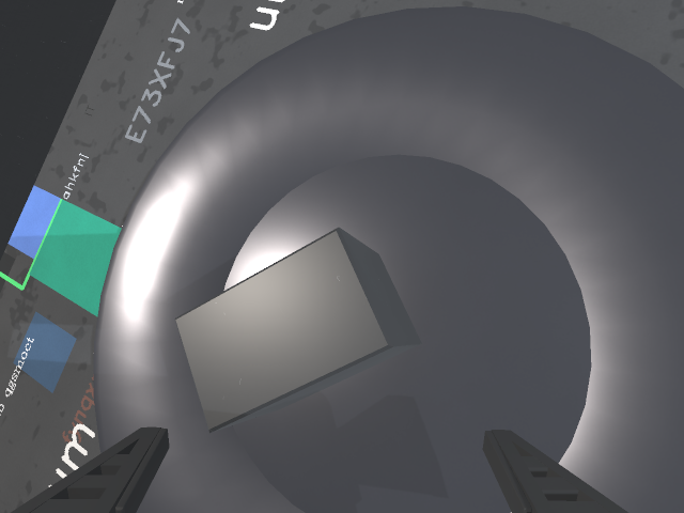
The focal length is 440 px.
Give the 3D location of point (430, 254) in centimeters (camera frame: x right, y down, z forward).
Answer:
(3.0, -0.1, 14.6)

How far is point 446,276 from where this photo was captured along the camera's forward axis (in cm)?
14.3

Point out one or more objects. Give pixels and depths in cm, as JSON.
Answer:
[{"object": "block", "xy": [294, 330], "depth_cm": 11.1}, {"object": "plate", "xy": [476, 239], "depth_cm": 14.2}]

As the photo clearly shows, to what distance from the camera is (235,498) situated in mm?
151

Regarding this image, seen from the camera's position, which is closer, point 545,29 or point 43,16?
point 545,29

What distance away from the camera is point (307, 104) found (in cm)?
16.3

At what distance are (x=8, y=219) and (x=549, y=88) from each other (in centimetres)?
188.0

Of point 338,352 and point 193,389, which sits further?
point 193,389

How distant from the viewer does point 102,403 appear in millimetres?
166

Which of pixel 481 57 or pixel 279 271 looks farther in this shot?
pixel 481 57

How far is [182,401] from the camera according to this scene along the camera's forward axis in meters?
0.163

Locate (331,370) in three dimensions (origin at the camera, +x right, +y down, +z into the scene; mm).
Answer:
(-2, 28, 106)

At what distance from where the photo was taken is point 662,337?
0.381 ft

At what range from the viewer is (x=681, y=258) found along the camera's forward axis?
116mm

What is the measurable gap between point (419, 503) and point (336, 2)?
0.190 m

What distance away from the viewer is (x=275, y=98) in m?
0.166

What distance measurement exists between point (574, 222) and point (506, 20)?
0.067 m

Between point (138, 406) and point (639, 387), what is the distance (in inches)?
6.49
